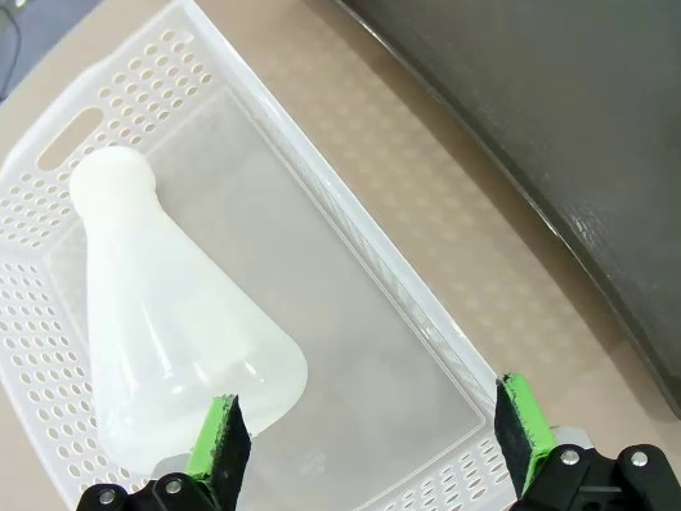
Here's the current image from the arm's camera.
The camera sees the point at (614,131) at a depth of 23 cm.
The tray located at (581,106) lies at roughly 24 cm from the camera.
From where the picture was taken, the point at (583,206) is about 23 cm away.
Of the point at (263,367) and the point at (169,50), the one with the larger depth is the point at (169,50).
The estimated depth of the point at (215,198) from the camera is 27 cm.
In the real scene, the tray located at (581,106) and the point at (263,367) are separated by 23 cm, point to point.
The distance from the camera to the point at (390,49) is 25 cm.
